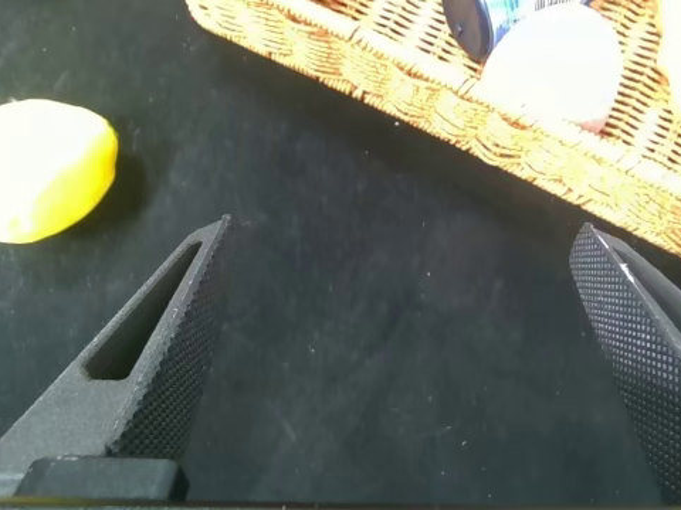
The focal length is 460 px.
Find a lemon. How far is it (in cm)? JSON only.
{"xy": [24, 160], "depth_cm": 22.5}
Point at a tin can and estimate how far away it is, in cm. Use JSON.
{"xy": [481, 20], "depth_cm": 23.0}
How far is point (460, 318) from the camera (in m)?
0.253
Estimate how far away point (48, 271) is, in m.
0.266
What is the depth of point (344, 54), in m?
0.234
